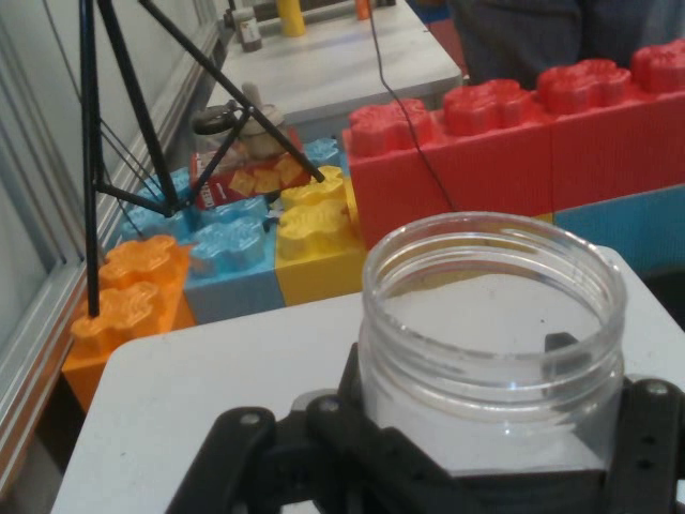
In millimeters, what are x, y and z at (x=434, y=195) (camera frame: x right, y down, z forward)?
(128, -88, 944)

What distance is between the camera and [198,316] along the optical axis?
39.97 inches

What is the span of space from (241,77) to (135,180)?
0.454 metres

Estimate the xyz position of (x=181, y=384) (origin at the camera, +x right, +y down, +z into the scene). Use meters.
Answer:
(-0.168, 0.132, 0.666)

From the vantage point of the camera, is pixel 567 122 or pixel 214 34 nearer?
pixel 567 122

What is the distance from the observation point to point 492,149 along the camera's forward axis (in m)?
0.921

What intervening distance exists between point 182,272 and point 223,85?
301 mm

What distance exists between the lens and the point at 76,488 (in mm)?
576

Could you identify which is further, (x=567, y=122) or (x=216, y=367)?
(x=567, y=122)

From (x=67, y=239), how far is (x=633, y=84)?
892mm

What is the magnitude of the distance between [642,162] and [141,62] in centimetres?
126.4

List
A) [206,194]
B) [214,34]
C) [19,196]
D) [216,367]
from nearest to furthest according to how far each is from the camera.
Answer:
[216,367]
[19,196]
[206,194]
[214,34]

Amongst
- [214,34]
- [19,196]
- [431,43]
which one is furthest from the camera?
[214,34]

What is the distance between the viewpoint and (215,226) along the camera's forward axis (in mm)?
1060

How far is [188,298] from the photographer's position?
99.8 cm

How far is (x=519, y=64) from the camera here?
1058mm

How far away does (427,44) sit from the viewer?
5.122ft

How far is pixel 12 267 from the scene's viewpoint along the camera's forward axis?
37.49 inches

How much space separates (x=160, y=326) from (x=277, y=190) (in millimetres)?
340

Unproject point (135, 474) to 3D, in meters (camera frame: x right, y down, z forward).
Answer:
(-0.186, 0.194, 0.577)

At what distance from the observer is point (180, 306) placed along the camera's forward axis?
37.99 inches

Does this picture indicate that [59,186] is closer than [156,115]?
Yes

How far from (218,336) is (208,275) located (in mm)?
294
